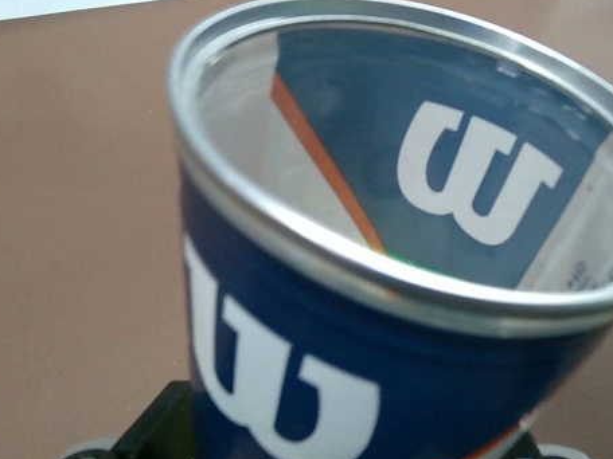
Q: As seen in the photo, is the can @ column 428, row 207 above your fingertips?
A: Yes.
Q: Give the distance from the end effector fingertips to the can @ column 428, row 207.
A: About 7.8 centimeters straight-line.
